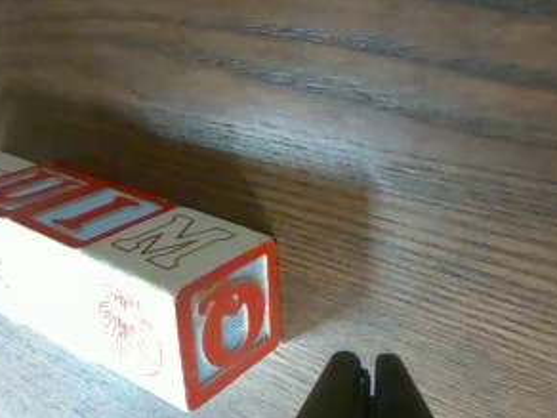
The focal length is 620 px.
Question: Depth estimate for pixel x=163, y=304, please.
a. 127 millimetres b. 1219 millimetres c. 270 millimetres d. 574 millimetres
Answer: a. 127 millimetres

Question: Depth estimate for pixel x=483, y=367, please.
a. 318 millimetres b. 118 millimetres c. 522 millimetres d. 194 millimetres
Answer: b. 118 millimetres

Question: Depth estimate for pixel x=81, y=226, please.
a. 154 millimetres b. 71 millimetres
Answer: a. 154 millimetres

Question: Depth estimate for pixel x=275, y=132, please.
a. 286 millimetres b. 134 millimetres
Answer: b. 134 millimetres

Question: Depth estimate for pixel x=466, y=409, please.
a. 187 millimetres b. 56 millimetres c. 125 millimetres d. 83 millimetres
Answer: c. 125 millimetres

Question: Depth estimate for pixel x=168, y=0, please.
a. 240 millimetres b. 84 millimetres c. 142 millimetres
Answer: c. 142 millimetres

